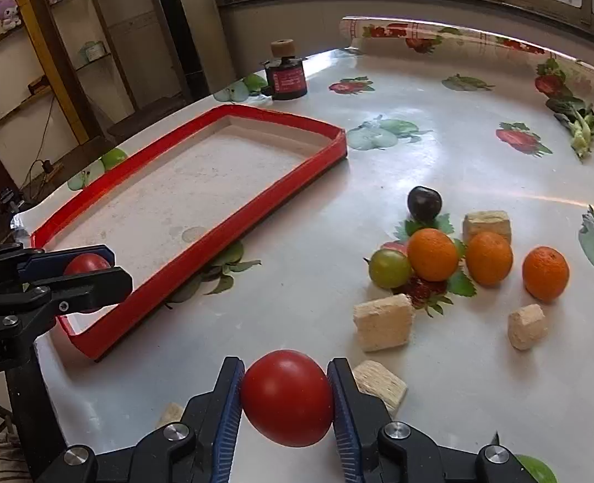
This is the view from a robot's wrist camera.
**Question:** how much further back is pixel x=30, y=203 compared to pixel x=481, y=285
**Answer:** 121.7 centimeters

**Question:** how much further back is pixel x=139, y=41 compared to pixel x=194, y=379
**Answer:** 156.6 centimeters

**Question:** how much further back is pixel x=539, y=380 compared to pixel x=290, y=431
**Answer:** 6.1 centimeters

**Question:** I want to know how far pixel x=136, y=46 is from pixel x=30, y=203.
**Answer:** 117.9 centimeters

**Question:** distance from camera to pixel x=136, y=46?
**Answer:** 175.9 centimeters

**Question:** In three-dimensional space, how far apart are pixel x=194, y=379 and pixel x=290, y=431?
**Answer:** 12.0 centimeters

**Question:** how far away is pixel x=539, y=380 from pixel x=139, y=41
**Answer:** 242.3 centimeters

